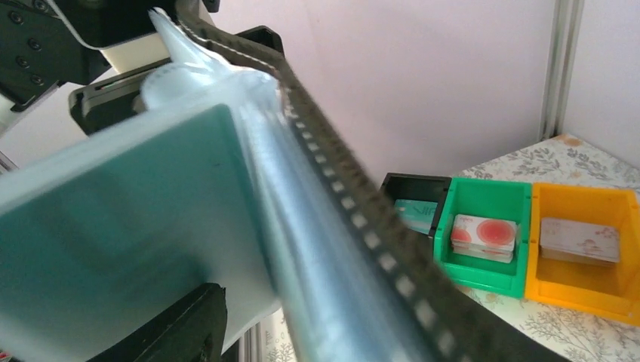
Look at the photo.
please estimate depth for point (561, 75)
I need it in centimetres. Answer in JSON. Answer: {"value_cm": 63.2}
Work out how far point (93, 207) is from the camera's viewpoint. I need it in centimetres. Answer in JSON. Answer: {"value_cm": 6.6}
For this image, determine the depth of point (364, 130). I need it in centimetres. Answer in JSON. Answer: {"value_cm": 64.3}
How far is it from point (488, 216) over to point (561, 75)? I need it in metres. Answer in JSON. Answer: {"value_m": 0.336}
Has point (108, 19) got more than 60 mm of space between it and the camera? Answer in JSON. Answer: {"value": true}
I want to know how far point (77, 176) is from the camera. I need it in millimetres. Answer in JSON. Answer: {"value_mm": 62}
